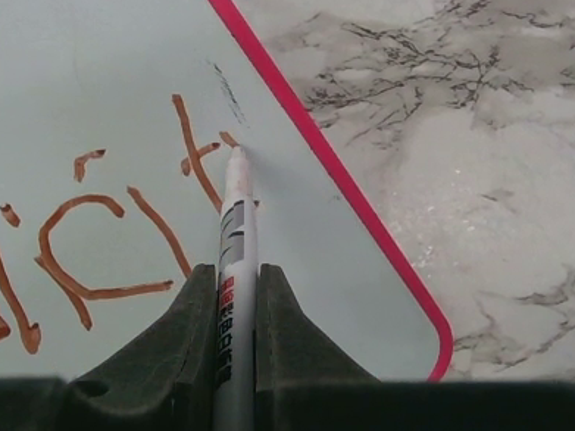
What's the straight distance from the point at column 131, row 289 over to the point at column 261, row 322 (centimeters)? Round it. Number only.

10

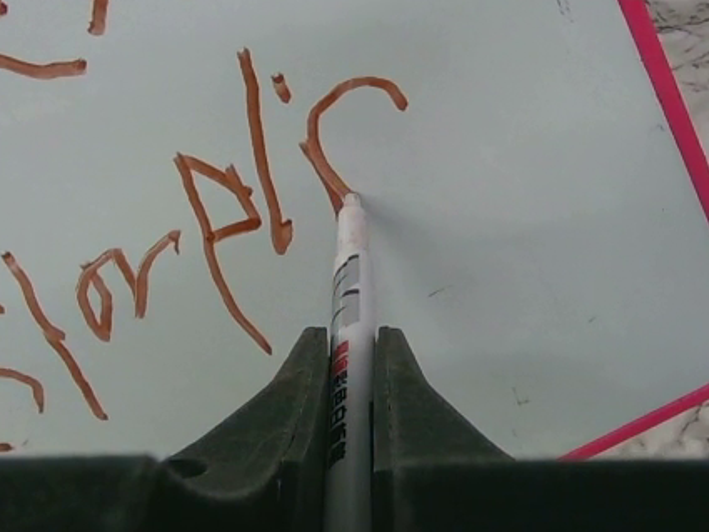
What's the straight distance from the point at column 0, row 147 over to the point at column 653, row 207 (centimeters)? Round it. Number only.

18

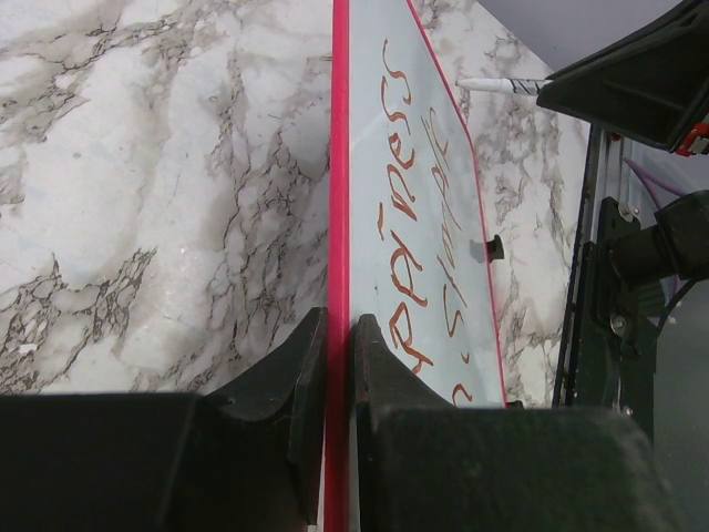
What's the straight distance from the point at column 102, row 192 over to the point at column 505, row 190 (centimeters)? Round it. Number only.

40

